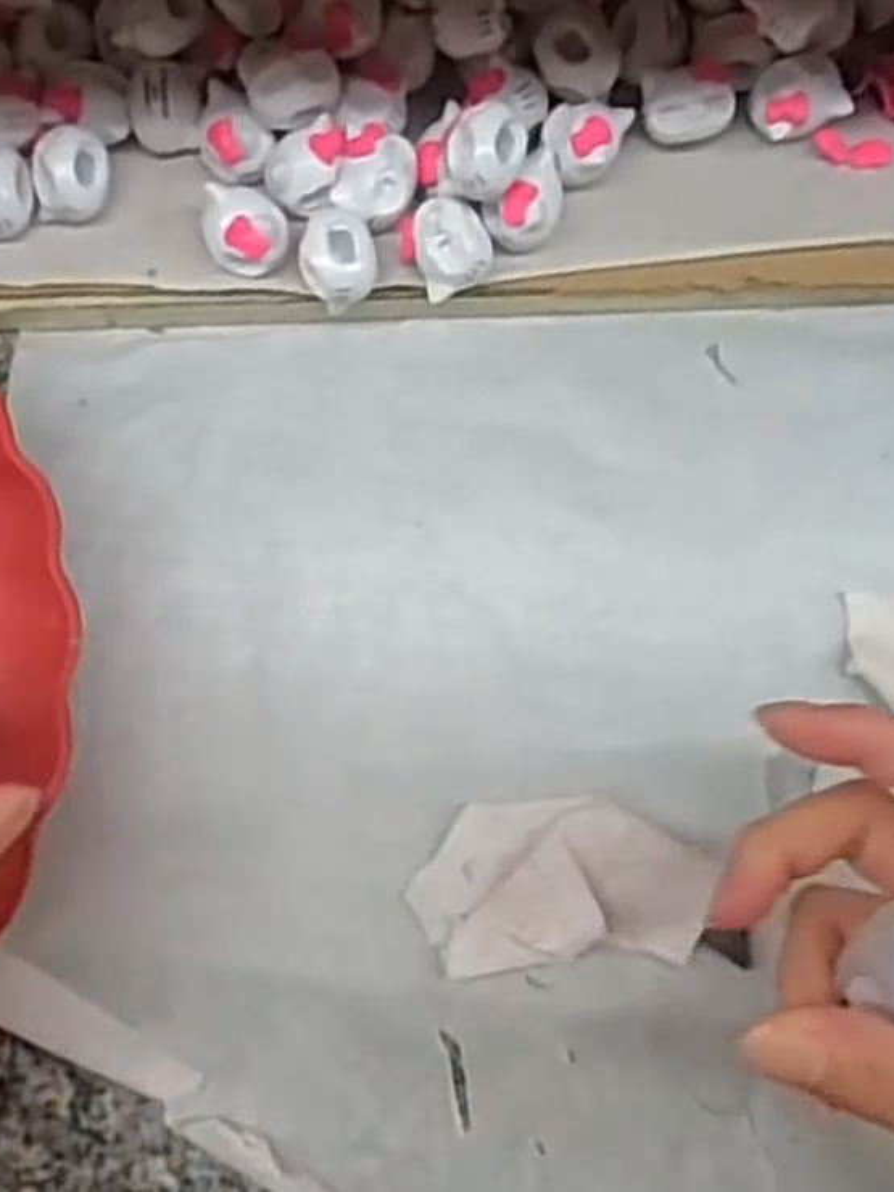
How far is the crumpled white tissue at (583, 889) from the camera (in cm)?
31.7
